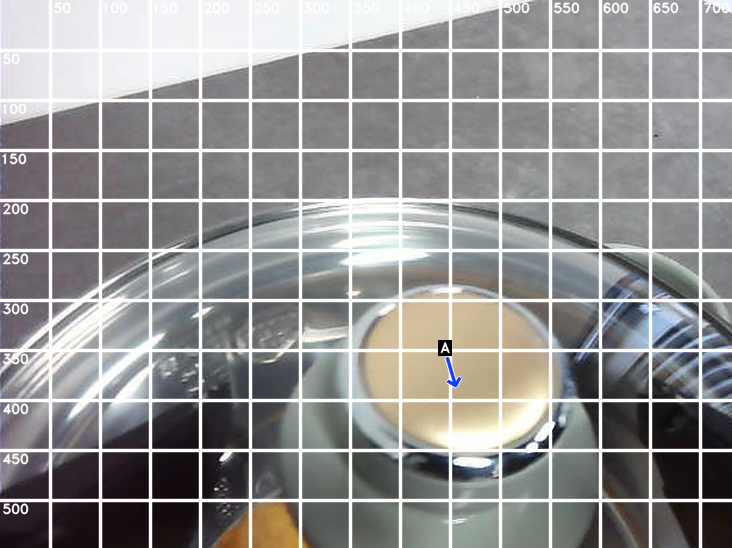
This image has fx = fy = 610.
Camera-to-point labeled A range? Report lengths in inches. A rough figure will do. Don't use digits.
five inches

